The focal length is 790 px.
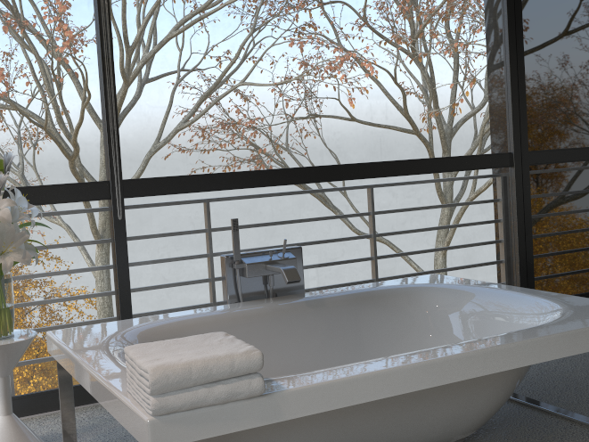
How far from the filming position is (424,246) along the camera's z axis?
6.59 meters

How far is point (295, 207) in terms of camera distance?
5.88 meters

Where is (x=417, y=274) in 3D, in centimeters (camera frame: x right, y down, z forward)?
(126, 54, 822)

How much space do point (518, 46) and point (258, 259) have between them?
2.46 meters

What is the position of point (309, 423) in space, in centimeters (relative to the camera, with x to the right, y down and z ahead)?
(5, 63, 249)

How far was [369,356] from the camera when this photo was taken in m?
3.56

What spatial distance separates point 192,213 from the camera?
18.2ft

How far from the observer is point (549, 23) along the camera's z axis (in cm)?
477

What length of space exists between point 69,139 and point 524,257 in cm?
1146

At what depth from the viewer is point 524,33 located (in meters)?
4.95

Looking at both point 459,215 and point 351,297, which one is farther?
point 459,215

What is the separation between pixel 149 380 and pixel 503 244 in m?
7.44

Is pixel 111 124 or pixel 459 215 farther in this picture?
pixel 459 215

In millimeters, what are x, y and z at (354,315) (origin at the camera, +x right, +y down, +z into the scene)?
(269, 429, 3604)

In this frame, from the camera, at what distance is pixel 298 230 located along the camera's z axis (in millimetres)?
5879

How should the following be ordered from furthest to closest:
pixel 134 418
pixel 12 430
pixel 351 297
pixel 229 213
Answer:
pixel 229 213 → pixel 351 297 → pixel 12 430 → pixel 134 418

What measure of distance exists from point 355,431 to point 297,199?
3.37m

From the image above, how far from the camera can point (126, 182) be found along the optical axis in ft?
12.7

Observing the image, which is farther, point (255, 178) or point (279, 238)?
point (279, 238)

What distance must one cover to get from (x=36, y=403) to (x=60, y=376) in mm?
654

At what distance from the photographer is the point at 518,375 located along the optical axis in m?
2.94

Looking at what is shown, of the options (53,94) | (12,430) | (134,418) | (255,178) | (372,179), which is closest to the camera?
(134,418)

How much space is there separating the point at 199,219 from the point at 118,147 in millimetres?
1735
